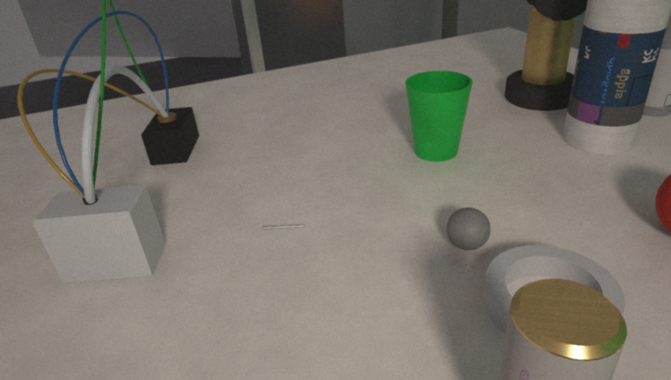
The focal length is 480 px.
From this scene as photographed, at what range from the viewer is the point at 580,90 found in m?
0.615

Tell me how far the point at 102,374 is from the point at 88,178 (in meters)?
0.169

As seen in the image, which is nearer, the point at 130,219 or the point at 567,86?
the point at 130,219

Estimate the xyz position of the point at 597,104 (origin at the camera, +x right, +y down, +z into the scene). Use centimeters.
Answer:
(32.7, -10.7, 60.1)

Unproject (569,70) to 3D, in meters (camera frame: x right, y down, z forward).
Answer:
(0.436, -0.222, 0.900)

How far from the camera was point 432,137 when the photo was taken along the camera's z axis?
625 mm

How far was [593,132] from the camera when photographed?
620 mm

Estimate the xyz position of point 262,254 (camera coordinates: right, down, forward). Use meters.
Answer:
(-0.077, 0.068, 0.508)

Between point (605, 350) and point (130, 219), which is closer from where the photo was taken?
point (605, 350)

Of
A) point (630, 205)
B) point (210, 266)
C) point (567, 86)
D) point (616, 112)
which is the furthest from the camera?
point (567, 86)

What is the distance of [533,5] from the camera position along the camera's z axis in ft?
2.330

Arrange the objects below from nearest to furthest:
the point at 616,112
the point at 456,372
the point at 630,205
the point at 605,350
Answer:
the point at 605,350 < the point at 456,372 < the point at 630,205 < the point at 616,112

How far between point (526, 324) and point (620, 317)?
0.151ft

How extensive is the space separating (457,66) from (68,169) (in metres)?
0.750

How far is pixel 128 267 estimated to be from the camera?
1.587 ft

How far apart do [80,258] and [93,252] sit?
0.055 ft

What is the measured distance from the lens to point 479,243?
46.8 cm

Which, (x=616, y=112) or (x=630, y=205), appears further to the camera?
(x=616, y=112)

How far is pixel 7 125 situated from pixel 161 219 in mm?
524

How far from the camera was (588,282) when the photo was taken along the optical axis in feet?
1.370

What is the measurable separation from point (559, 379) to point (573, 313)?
32 millimetres

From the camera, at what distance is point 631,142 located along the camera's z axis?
0.628 meters

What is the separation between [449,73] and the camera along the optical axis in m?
0.647
